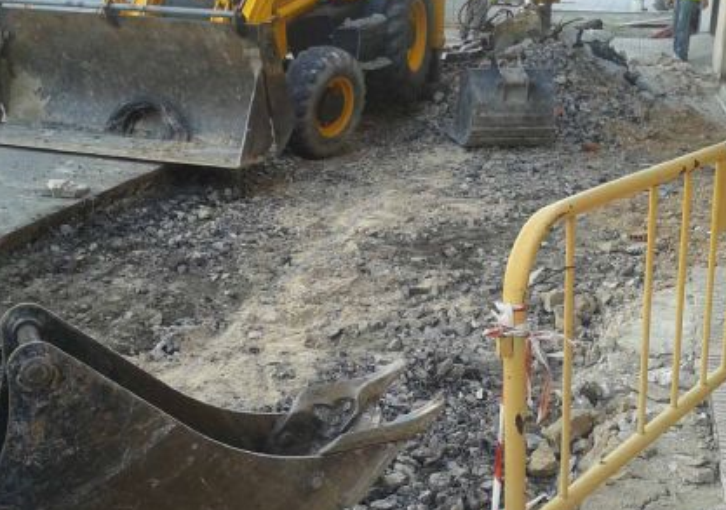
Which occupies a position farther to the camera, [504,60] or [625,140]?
[504,60]

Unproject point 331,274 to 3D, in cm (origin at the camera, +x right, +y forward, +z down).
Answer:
(-19, 619, 11)

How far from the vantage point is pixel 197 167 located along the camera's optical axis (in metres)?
8.14

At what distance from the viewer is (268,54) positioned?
7510 millimetres

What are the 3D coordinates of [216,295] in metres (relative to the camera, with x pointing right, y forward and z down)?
(-0.84, 5.98, 0.23)

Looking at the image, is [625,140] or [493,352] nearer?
[493,352]

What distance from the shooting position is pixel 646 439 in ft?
10.0

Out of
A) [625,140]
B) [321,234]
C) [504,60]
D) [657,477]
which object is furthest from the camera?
[504,60]

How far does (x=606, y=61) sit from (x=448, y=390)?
875 cm

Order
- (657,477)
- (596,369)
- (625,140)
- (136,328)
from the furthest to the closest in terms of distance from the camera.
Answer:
(625,140) > (136,328) > (596,369) > (657,477)

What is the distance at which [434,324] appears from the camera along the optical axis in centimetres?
533

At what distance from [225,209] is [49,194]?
4.03 feet

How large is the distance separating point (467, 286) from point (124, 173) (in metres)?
3.05

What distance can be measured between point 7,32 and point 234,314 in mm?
3887

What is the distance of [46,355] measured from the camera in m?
2.39

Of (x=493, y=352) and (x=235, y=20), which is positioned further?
(x=235, y=20)

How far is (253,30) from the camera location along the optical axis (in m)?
7.41

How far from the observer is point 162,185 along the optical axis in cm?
787

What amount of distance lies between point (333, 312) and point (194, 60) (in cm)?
297

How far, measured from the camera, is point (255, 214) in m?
7.42

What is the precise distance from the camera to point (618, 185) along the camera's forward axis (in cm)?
265

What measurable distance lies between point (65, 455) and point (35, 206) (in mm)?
4600

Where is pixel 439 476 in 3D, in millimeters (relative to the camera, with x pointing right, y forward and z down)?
(287, 3870, 824)
